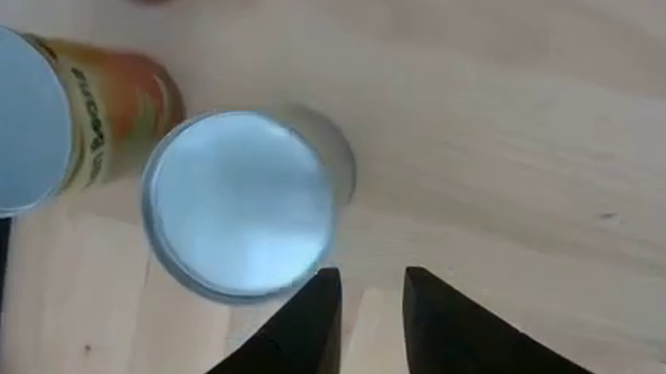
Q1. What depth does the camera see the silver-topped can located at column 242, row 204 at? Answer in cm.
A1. 17.5 cm

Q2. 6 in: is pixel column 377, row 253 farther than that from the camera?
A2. yes

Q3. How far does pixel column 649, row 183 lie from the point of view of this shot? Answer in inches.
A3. 9.8 in

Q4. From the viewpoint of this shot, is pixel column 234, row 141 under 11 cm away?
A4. no

